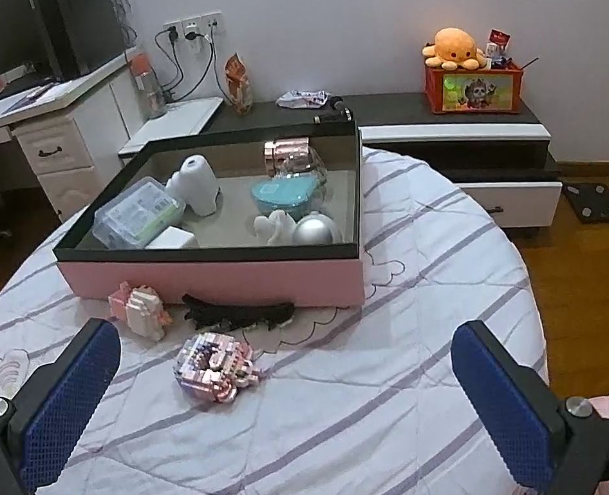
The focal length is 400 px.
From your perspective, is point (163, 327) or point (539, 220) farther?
point (539, 220)

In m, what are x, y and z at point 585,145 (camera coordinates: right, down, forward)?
(1.279, -0.420, 1.423)

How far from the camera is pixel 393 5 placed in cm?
119.6

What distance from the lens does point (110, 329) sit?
102mm

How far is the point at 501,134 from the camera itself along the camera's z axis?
109.4cm

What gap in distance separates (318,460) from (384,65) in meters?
1.418

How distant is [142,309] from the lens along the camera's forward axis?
11.98 inches

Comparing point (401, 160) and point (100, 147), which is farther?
point (100, 147)

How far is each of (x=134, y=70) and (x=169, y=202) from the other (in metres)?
1.225

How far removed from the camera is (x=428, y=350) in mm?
278

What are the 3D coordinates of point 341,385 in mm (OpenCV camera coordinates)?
(27, 98, 269)

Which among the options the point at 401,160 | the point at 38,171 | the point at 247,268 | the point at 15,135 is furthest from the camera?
the point at 38,171

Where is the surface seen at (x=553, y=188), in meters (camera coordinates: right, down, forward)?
(0.835, -0.176, 1.130)

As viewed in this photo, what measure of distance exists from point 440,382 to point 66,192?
1398 millimetres

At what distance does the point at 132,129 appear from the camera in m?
1.377

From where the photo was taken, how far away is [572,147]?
144.0cm

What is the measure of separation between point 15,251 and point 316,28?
70.60 inches

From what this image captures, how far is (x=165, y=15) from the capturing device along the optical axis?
128.6cm

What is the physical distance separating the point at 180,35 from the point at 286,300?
141.1 cm

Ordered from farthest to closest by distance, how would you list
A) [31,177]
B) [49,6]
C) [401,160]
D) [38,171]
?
[31,177], [38,171], [49,6], [401,160]

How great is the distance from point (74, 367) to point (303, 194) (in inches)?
12.03

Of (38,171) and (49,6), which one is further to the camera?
(38,171)

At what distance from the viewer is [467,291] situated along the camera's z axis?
12.25 inches
